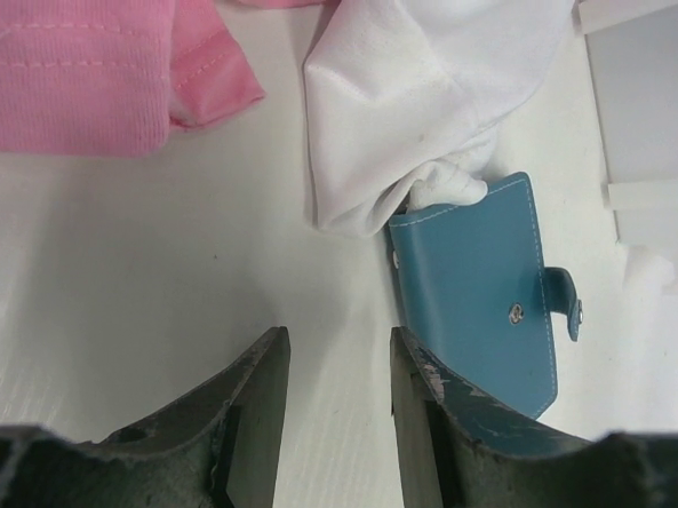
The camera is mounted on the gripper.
Must the jaws be moved left so they line up with the white cloth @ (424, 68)?
Answer: No.
What is the forward (approach-axis) distance from the jaw tips to the white cloth? Report lengths in cm.
Answer: Approximately 5.4 cm.
how far left-right is the wallet relative to the hand
Report lengths in cm.
Answer: Right 5.3 cm.
